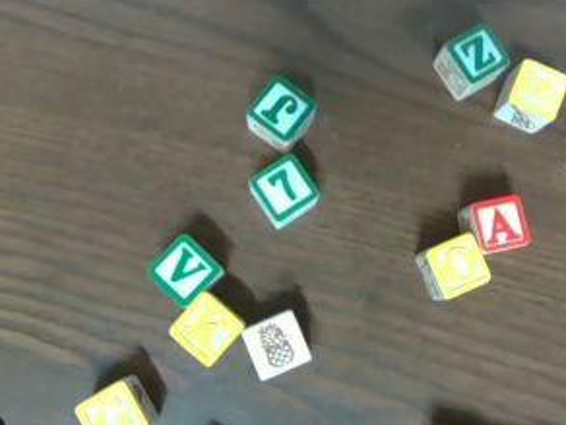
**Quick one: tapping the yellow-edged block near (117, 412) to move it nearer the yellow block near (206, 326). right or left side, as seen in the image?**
left

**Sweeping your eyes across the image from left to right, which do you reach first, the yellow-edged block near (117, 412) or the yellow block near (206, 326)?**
the yellow-edged block

